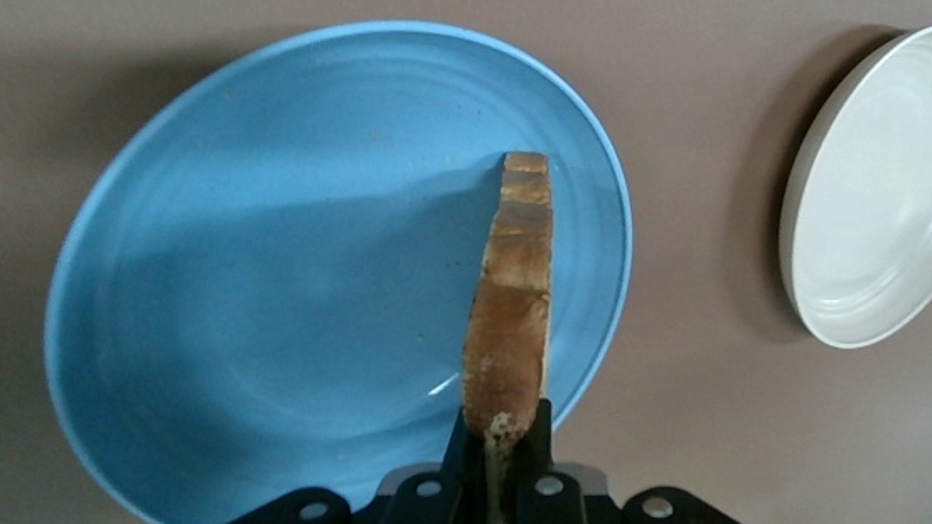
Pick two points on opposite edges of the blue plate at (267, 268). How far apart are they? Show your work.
Real size ≈ 19.3 cm
Opposite edges: (51, 387), (611, 149)
Apparent size = √((611 - 51)² + (387 - 149)²) = 608 px
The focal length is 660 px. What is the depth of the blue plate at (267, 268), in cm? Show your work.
Depth = focal length × real size / apparent size = 660 × 19.3 / 608 = 21.0 cm
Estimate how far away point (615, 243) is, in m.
0.276
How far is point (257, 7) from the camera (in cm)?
19.9
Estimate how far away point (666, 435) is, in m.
0.378
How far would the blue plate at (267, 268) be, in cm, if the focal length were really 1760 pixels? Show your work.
Depth = focal length × real size / apparent size = 1760 × 19.3 / 608 = 55.9 cm
